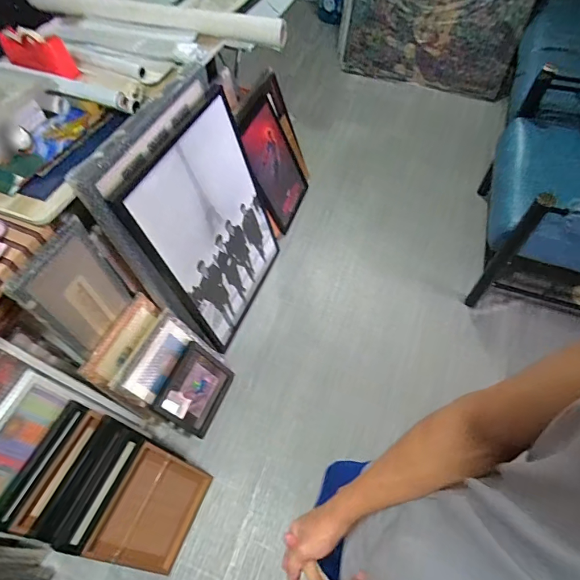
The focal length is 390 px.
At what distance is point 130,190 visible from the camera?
101.6 cm

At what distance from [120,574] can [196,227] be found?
41.78 inches

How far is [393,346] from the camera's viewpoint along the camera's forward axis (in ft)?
5.314

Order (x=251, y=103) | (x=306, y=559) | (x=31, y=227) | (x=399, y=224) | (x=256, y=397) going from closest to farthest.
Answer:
1. (x=306, y=559)
2. (x=31, y=227)
3. (x=256, y=397)
4. (x=251, y=103)
5. (x=399, y=224)

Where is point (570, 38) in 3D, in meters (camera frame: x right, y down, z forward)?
(1.514, -1.357, 2.121)

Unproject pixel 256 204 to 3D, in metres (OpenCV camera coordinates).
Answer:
(-0.133, -0.341, 1.574)

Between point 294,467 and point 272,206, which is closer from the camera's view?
point 294,467

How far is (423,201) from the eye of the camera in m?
2.210

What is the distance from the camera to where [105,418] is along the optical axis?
1059 mm

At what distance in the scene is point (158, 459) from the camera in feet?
3.657

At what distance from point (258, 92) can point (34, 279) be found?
1.215m

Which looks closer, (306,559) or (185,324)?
(306,559)

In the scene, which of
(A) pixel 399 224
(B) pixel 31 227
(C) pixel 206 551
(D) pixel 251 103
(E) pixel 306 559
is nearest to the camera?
(E) pixel 306 559

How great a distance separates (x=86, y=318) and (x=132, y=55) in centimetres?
82.3

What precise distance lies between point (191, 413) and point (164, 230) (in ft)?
2.030

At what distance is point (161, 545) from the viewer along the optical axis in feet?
3.632

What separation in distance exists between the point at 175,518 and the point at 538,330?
1.474m

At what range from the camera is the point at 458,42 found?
2328 millimetres

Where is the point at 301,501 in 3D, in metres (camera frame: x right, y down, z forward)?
(0.035, 0.671, 1.243)

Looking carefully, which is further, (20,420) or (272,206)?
(272,206)

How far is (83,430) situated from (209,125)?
3.173ft

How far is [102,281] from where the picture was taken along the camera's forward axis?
1.104 m

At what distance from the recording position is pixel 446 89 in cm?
246.3
